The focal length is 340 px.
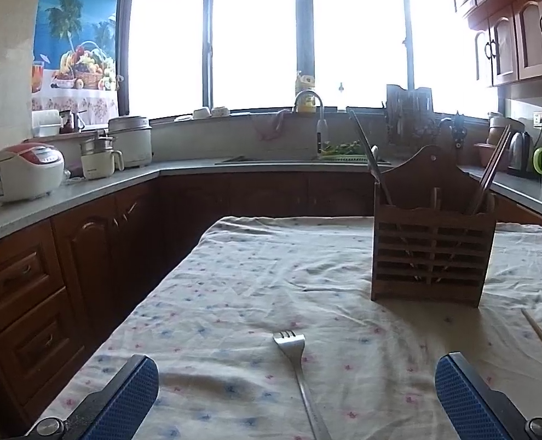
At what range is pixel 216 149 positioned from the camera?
6.729 feet

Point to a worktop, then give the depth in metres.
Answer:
[212, 316], 0.362 metres

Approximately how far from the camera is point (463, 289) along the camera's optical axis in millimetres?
350

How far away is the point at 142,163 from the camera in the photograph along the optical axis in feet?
6.019

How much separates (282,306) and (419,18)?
2.223 meters

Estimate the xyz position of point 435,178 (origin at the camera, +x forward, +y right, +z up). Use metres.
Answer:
(0.387, 0.204, 0.057)

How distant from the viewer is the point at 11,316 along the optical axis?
709mm

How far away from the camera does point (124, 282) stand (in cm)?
128.8

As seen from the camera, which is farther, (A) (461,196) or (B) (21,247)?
(B) (21,247)

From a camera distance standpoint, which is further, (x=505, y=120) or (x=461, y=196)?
(x=505, y=120)

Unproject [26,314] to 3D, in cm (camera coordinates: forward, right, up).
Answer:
(76.4, -71.9, -24.7)

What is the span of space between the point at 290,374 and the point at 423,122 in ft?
5.529

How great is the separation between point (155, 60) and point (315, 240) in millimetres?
2194

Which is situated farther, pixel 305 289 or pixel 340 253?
pixel 340 253

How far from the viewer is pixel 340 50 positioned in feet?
6.382

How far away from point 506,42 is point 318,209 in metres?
1.304

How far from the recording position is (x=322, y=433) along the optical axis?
198 millimetres

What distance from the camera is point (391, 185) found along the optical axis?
404 mm
